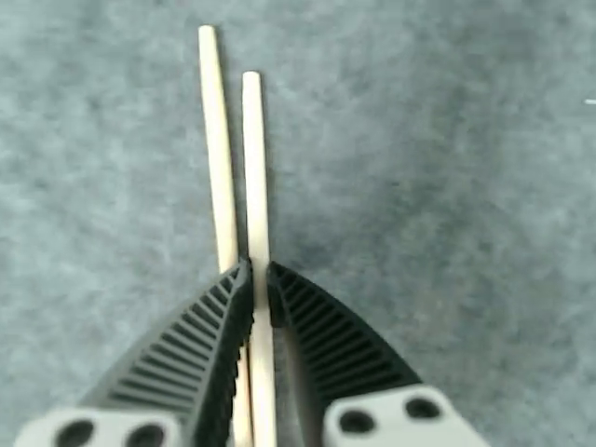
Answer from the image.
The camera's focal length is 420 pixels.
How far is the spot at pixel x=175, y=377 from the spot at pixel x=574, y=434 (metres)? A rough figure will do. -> My estimate is 0.15 metres.
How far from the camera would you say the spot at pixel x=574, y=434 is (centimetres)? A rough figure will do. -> The camera is 15 centimetres from the spot at pixel x=574, y=434.
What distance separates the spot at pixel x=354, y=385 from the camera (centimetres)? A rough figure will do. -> About 8 centimetres from the camera.
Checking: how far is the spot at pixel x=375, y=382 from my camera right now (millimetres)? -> Approximately 85 millimetres.
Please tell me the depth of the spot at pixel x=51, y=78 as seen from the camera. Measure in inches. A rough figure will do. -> It's roughly 4 inches from the lens.
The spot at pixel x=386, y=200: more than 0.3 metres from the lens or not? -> No.
